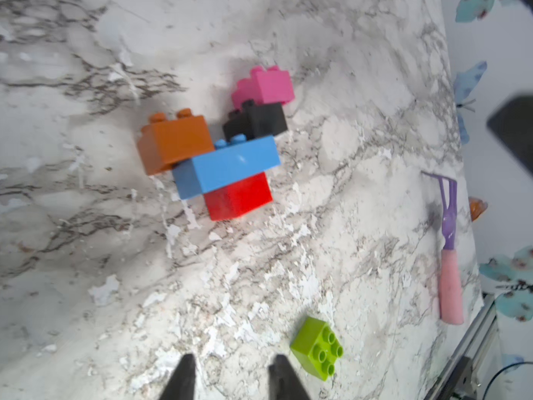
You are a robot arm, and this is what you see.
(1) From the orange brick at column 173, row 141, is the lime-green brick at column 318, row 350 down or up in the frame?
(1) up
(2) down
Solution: (2)
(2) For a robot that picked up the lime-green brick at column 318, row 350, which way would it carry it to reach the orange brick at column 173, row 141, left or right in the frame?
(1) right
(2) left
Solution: (2)
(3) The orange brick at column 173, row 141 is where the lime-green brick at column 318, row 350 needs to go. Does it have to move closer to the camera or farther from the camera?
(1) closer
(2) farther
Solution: (1)
